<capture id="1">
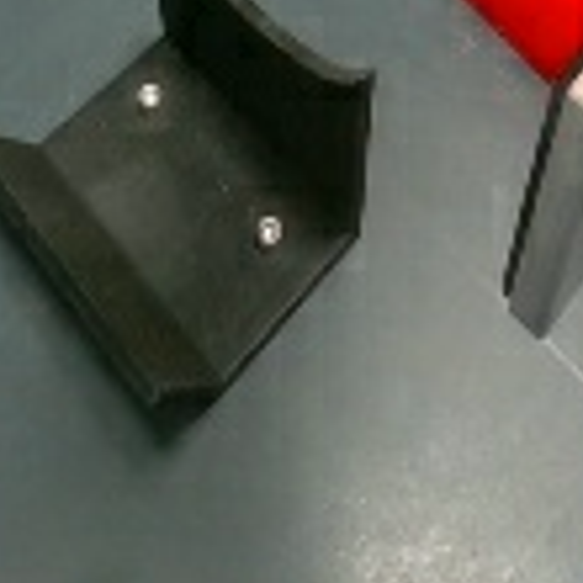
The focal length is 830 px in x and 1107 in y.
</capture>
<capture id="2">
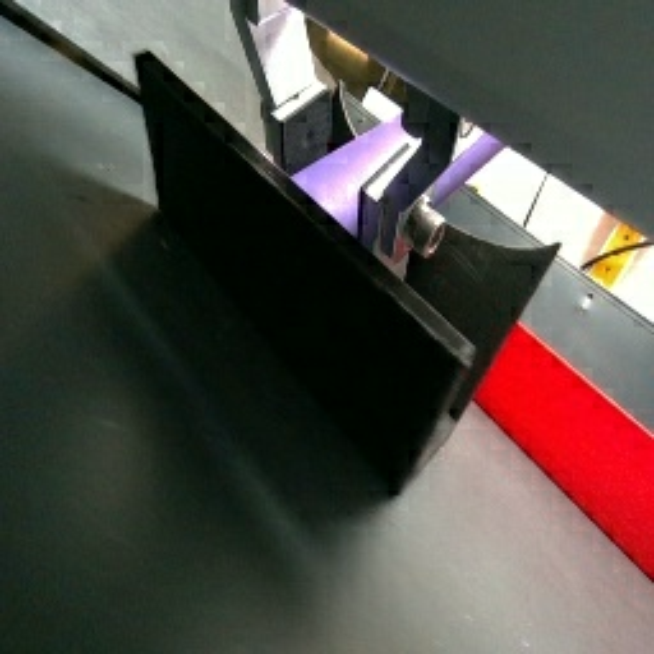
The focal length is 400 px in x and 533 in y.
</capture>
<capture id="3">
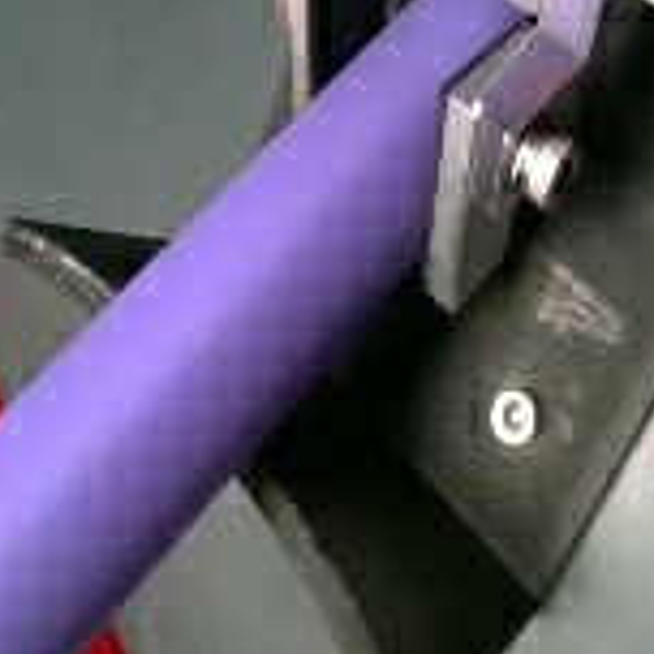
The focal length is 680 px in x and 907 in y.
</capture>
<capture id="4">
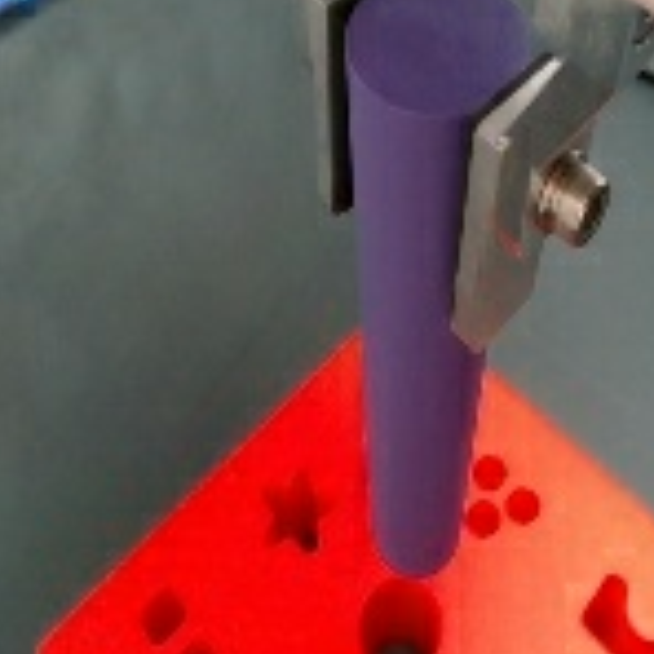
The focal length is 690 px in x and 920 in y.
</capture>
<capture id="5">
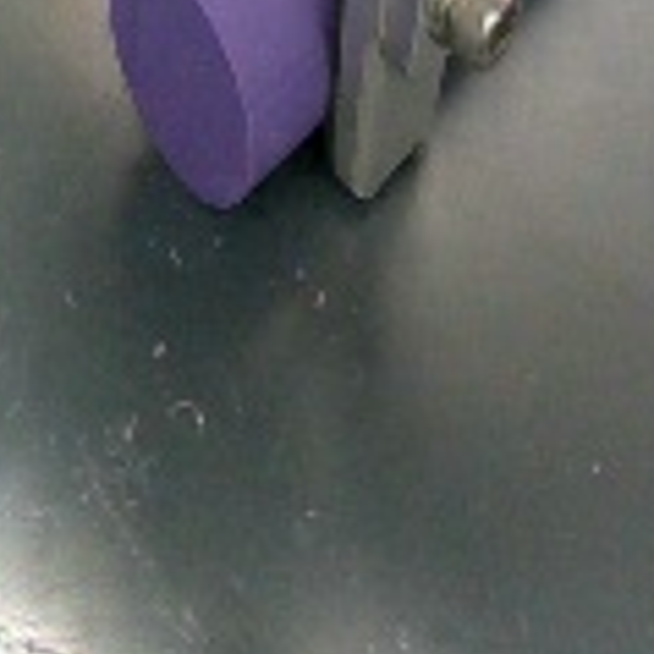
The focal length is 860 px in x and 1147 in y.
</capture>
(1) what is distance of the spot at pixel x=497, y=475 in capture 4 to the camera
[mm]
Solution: 338 mm
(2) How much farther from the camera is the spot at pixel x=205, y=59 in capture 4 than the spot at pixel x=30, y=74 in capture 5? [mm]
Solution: 258 mm
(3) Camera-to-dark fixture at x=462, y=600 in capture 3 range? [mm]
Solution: 138 mm
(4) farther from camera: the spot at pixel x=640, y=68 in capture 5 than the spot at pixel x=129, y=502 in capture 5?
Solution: Yes
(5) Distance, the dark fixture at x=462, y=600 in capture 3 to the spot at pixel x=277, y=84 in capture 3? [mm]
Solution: 127 mm
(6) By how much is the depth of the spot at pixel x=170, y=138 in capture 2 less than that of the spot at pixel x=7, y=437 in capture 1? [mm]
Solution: 182 mm
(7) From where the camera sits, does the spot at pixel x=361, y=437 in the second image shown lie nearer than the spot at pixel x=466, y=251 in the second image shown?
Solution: Yes
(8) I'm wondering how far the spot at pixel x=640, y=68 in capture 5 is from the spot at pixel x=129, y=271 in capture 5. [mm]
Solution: 100 mm
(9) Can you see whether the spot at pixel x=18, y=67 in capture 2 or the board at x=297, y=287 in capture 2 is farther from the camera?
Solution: The spot at pixel x=18, y=67 in capture 2
